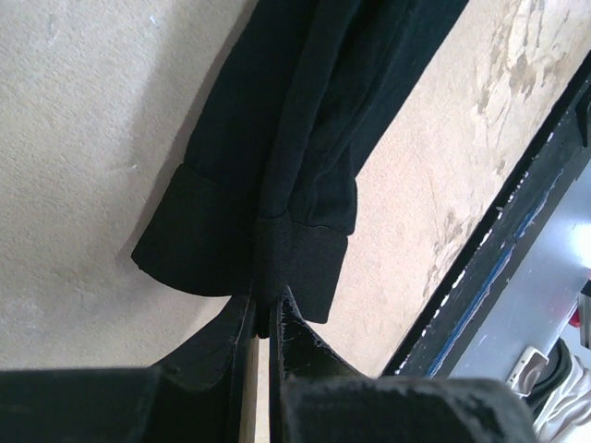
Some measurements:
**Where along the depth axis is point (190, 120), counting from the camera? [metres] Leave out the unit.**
0.14

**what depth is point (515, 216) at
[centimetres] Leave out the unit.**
39

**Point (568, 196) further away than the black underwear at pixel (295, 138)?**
yes

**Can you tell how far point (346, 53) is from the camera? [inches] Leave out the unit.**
6

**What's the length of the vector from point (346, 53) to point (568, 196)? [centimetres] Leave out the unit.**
43

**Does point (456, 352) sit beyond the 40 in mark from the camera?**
no

